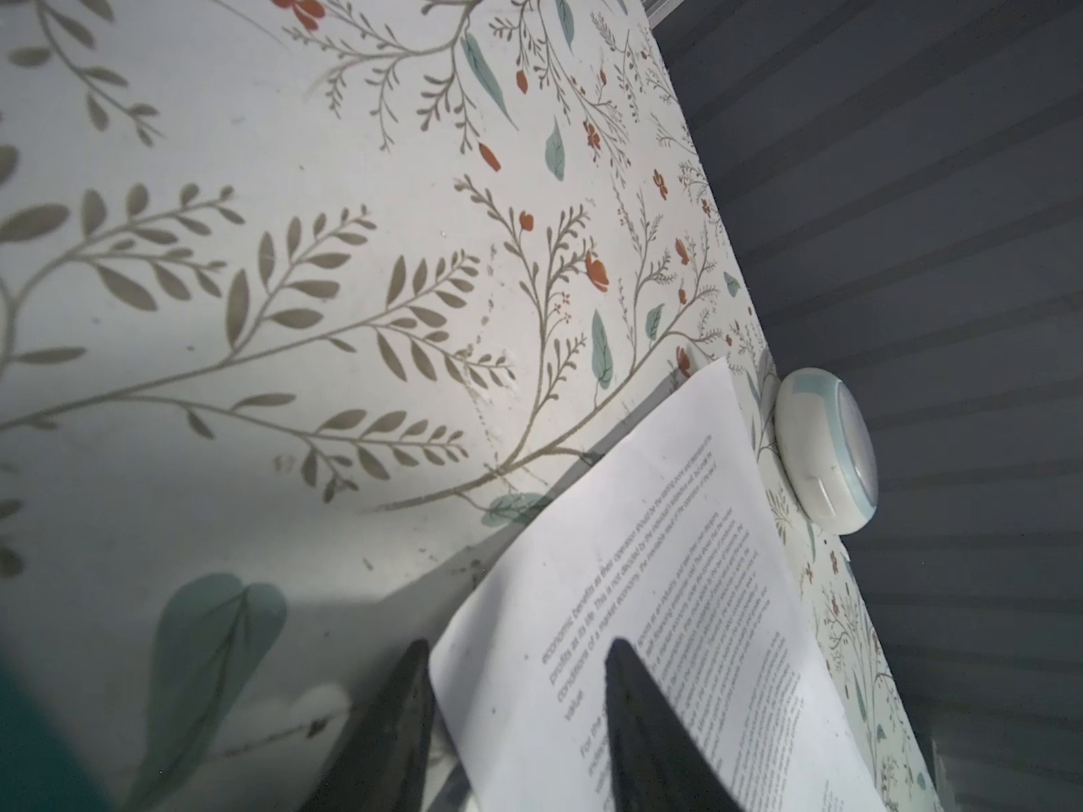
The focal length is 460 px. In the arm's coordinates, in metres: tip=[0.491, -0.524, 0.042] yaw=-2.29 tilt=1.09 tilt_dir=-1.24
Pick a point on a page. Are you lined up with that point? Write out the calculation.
Page: at (648, 559)
Going straight down, the gripper lands at: (460, 665)
Offset right in the picture ≈ 0.086 m
Offset up in the picture ≈ 0.028 m
Picture right, in the arm's axes = (cos(yaw), sin(yaw)) = (cos(-2.29), sin(-2.29)) = (-0.659, -0.752)
Picture up, in the arm's axes = (-sin(yaw), cos(yaw)) = (0.752, -0.659)
Move = offset right × picture right + offset up × picture up = 0.086 × (-0.659, -0.752) + 0.028 × (0.752, -0.659) = (-0.036, -0.083) m
Goal = tip + move = (0.491, -0.524) + (-0.036, -0.083) = (0.455, -0.607) m
Distance to move = √((-0.036)² + (-0.083)²) = 0.090 m
Lined up (within 0.02 m)? 0.090 ≥ 0.02, so no
